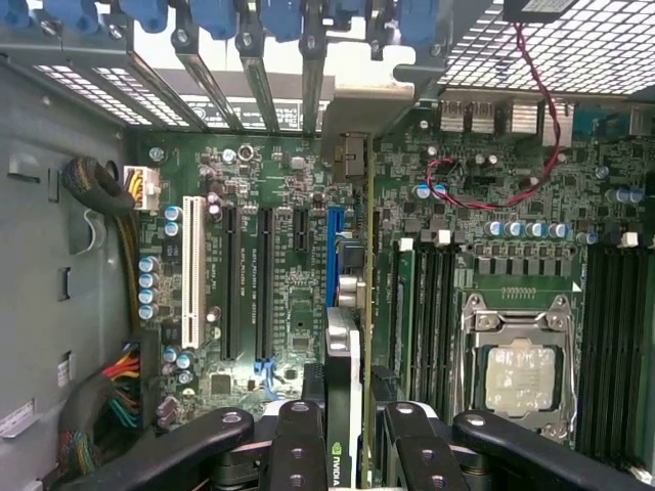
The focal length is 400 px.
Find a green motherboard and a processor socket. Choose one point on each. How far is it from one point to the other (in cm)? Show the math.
Green motherboard: at (291, 338), depth ~ 24.3 cm
Processor socket: at (520, 373), depth ~ 24.6 cm
Gap across the image ~ 14.2 cm
Depth gap = 24.6 - 24.3 = 0.3 cm
Distance = sqrt(gap across the image**2 + depth gap**2) = sqrt(14.2**2 + 0.3**2) = 14.2 cm
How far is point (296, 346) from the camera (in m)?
0.244
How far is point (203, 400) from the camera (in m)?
0.242
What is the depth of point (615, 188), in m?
0.250
